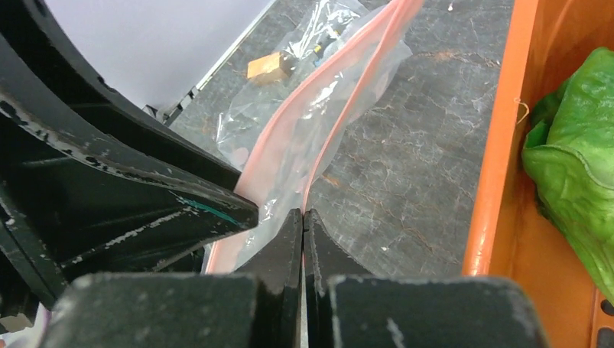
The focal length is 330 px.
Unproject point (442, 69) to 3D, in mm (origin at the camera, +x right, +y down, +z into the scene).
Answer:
(134, -104, 327)

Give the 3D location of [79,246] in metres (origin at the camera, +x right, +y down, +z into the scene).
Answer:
(-0.083, 0.026, 0.119)

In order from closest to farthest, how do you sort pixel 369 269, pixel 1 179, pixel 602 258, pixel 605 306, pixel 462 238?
pixel 1 179
pixel 602 258
pixel 605 306
pixel 462 238
pixel 369 269

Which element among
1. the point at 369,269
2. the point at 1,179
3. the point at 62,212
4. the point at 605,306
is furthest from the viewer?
the point at 369,269

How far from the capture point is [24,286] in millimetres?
111

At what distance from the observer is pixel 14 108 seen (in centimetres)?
7.9

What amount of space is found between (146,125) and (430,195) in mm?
241

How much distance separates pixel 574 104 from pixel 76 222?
21.5cm

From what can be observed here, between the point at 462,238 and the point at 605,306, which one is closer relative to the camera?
the point at 605,306

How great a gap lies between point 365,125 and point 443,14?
0.460ft

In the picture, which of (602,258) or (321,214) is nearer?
(602,258)

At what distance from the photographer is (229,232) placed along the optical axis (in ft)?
0.499

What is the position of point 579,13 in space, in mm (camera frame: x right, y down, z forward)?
(147, -87, 178)

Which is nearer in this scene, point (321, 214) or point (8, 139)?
point (8, 139)

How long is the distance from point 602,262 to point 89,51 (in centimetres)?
59.4

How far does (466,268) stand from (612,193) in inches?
2.39

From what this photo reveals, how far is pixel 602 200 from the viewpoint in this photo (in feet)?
0.405

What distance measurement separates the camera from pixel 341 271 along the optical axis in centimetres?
8.0

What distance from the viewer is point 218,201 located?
0.140 m

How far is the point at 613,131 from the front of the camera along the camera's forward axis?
137 mm

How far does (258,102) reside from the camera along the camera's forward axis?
1.445 ft

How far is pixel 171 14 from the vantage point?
1.630ft

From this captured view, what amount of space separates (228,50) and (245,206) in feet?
1.480
